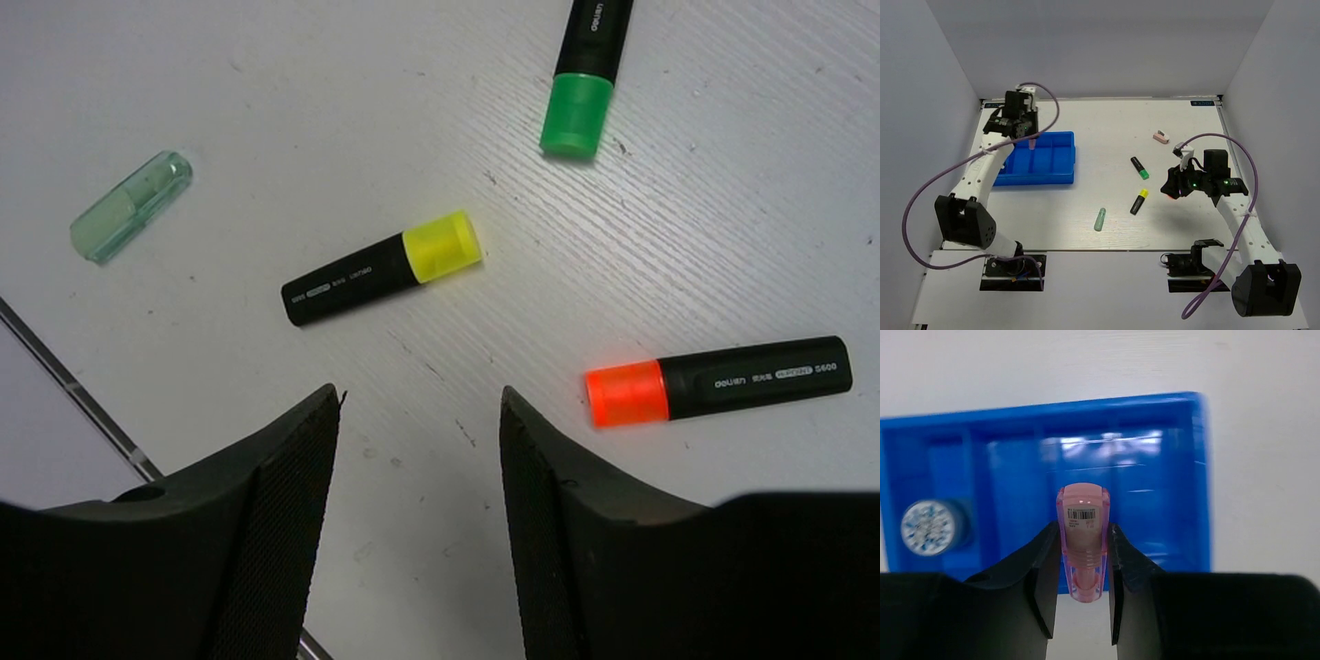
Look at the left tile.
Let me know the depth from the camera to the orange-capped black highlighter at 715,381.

22.6 centimeters from the camera.

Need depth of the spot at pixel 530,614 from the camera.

Around 9.5 centimeters.

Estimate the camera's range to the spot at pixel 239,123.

Looks like 29.7 centimeters.

